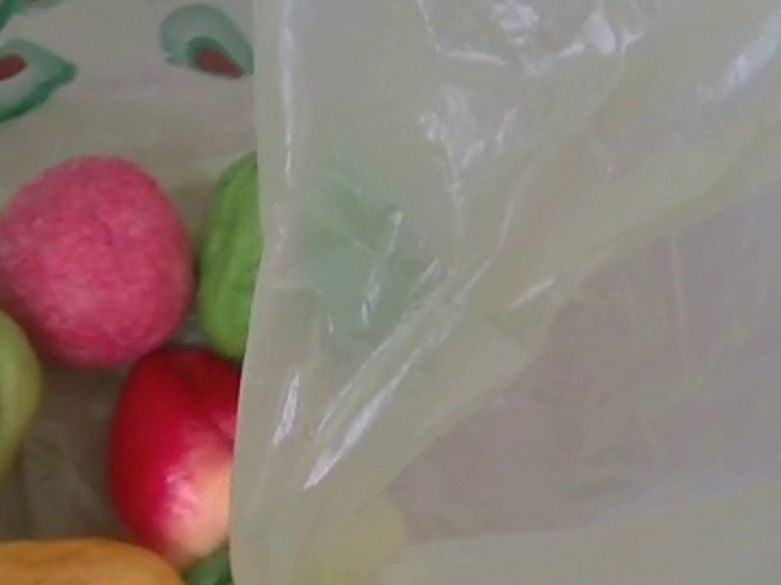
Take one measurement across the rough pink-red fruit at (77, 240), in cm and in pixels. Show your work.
Actual size ≈ 5.7 cm
Endpoints: (40, 175), (141, 353)
Size in pixels = sqrt((141 - 40)^2 + (353 - 175)^2) = 205 px
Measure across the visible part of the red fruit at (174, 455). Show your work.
Actual size ≈ 3.6 cm
Endpoints: (109, 451), (231, 460)
Size in pixels = sqrt((231 - 109)^2 + (460 - 451)^2) = 122 px
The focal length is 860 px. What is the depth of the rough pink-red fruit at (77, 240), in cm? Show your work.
Distance = focal length * actual size / size in pixels = 860 * 5.7 / 205 = 23.9 cm
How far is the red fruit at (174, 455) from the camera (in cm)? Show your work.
Distance = focal length * actual size / size in pixels = 860 * 3.6 / 122 = 25.4 cm
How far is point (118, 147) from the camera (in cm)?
30.1
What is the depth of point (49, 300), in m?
0.233
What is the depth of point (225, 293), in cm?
25.0
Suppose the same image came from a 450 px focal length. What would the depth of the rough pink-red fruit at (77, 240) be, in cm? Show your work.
Distance = focal length * actual size / size in pixels = 450 * 5.7 / 205 = 12.5 cm
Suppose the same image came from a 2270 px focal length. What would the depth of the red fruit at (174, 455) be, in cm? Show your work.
Distance = focal length * actual size / size in pixels = 2270 * 3.6 / 122 = 67.0 cm
